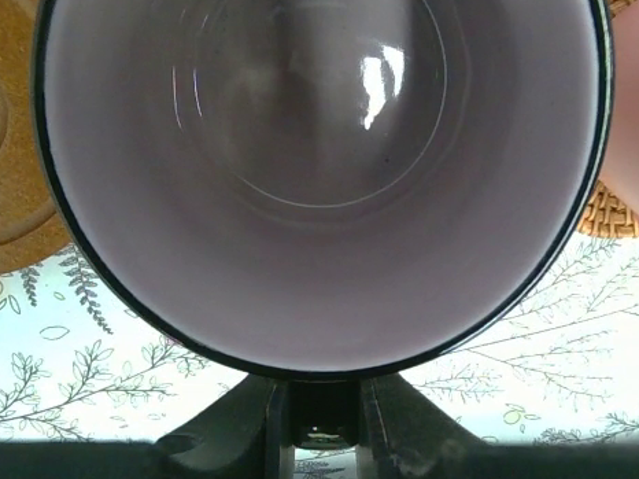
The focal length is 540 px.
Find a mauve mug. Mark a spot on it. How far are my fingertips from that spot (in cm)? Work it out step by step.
Where the fingertips would meet: at (325, 342), depth ≈ 14.9 cm
Mauve mug: at (324, 144), depth ≈ 15.0 cm
Ahead = object depth - fingertip depth = 15.0 - 14.9 = 0.1 cm
Right of the fingertips ≈ -0.1 cm
Down from the fingertips ≈ -5.5 cm
Total distance = sqrt(ahead^2 + right^2 + down^2) = sqrt(0.1^2 + (-0.1)^2 + (-5.5)^2) = 5.5 cm
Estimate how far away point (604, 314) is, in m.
0.218
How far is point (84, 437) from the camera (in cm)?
21.4
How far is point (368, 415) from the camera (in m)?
0.091
